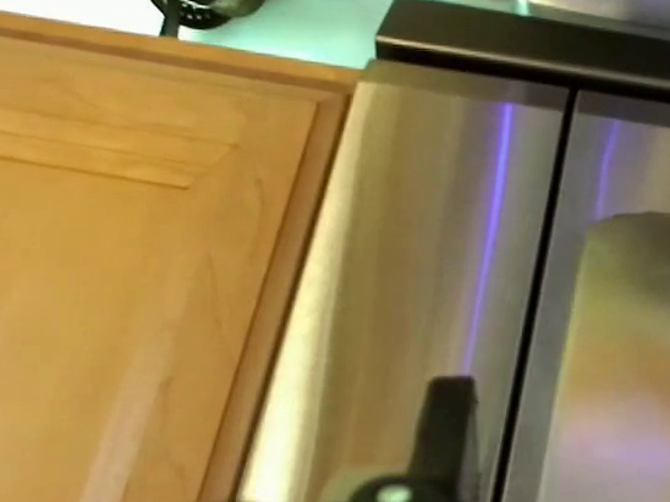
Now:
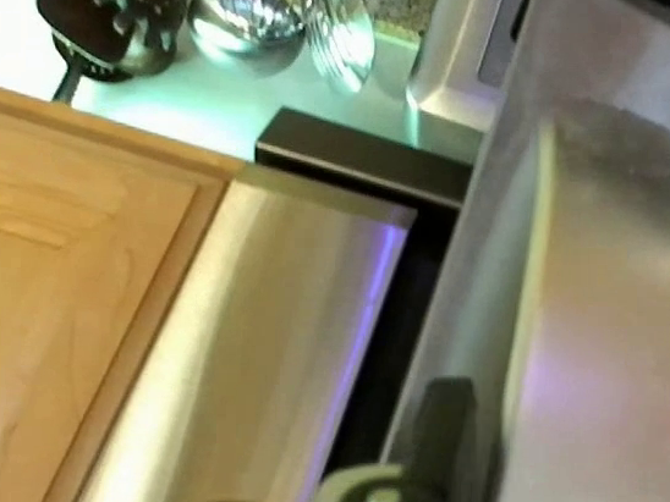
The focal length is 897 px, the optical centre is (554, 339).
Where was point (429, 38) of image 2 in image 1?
out of view
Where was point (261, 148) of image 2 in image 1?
[381, 42]
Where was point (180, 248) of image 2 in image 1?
[307, 172]
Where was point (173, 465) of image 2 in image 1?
[339, 403]
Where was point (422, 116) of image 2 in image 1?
[532, 8]
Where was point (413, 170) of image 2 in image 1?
[541, 43]
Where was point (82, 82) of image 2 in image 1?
[182, 28]
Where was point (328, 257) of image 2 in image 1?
[473, 151]
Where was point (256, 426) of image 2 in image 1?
[422, 350]
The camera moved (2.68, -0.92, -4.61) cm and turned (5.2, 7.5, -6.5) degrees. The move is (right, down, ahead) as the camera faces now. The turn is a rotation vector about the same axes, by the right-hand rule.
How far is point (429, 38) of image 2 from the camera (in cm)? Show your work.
Match in image 1: out of view, so can't triangulate
Estimated depth: about 75.7 cm
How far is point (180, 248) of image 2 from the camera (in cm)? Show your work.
Match in image 1: (307, 172)
Lens distortion: small
Without the rotation = (307, 172) rotated by (-5.2, -7.5, 6.5) degrees = (197, 215)
Shift in y = 215 - 248 = -33 px
Pixels from centre = 215 - 339 = -124 px
Depth = (focal length * move down - pixels from centre * move ahead) / shift = (897 * (-0.92) - (-124) * (-4.61)) / (-33) = (-825.24 - 571.64) / (-33) = -1396.88 / (-33) = 42.3 cm
